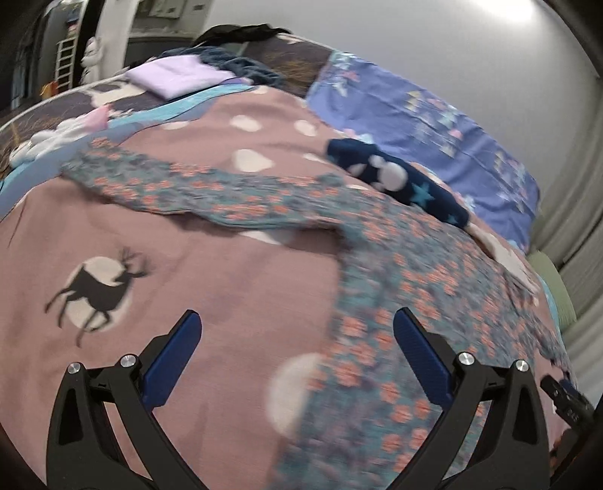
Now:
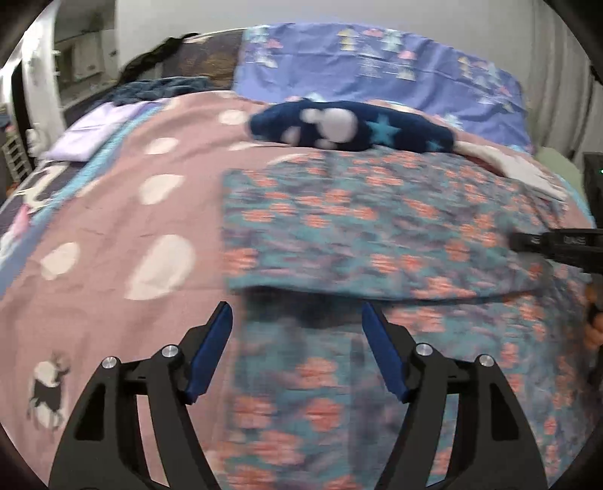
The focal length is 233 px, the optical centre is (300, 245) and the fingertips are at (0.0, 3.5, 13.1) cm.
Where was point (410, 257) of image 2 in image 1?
[422, 290]
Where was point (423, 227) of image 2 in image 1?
[434, 269]
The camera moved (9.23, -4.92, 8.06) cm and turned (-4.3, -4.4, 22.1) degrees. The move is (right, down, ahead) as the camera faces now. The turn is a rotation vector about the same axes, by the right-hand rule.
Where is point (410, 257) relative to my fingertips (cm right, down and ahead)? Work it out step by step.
Same point in image 1: (422, 290)
Lens distortion: too large to triangulate
Depth ≈ 16.3 cm
Right of the camera ≈ 8.4 cm
Down from the camera ≈ 0.9 cm
From the fingertips = (right, down, depth) − fingertips = (8.4, 0.9, 16.3) − (0.0, 3.5, 13.1) = (8.4, -2.6, 3.2) cm
Would closing now pinch that exact spot? no
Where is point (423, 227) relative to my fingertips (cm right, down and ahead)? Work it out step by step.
Same point in image 1: (434, 269)
Lens distortion: too large to triangulate
Depth ≈ 18.7 cm
Right of the camera ≈ 11.1 cm
Down from the camera ≈ -1.6 cm
From the fingertips = (right, down, depth) − fingertips = (11.1, -1.6, 18.7) − (0.0, 3.5, 13.1) = (11.1, -5.1, 5.6) cm
Would closing now pinch that exact spot? no
